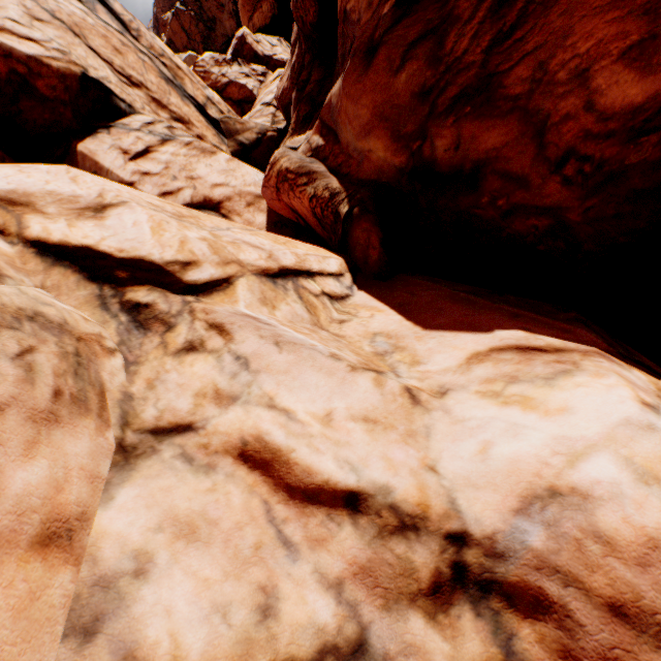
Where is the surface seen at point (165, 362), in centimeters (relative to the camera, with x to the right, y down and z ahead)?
(-260, 50, 522)

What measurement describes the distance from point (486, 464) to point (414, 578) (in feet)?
4.44

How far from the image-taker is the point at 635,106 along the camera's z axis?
4531 millimetres

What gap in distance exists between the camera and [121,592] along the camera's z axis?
9.54 feet

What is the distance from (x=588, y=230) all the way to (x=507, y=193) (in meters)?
1.60

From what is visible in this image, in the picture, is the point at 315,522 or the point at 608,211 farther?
the point at 608,211

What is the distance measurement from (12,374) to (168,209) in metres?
6.51

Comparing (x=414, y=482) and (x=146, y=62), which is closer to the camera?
(x=414, y=482)

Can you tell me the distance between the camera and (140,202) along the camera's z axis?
8.08m

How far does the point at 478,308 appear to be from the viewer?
19.2 feet

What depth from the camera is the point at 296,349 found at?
16.8 feet

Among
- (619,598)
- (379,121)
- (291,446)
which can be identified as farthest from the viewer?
(379,121)

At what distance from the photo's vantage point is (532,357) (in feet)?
14.1

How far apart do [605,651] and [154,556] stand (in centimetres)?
379

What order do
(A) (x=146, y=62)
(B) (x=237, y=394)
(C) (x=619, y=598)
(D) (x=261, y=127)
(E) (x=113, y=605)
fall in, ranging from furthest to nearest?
1. (D) (x=261, y=127)
2. (A) (x=146, y=62)
3. (B) (x=237, y=394)
4. (E) (x=113, y=605)
5. (C) (x=619, y=598)

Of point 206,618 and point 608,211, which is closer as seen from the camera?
point 206,618

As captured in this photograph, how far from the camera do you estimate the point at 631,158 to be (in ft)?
17.1

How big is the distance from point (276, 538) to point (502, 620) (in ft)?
6.84

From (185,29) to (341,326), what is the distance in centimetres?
9606

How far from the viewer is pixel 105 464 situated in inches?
153

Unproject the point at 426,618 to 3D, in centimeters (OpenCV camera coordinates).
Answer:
(82, 248, 285)

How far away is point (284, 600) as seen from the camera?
2.96 meters

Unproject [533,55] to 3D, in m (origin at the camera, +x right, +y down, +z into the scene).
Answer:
(3.25, -4.40, 5.29)
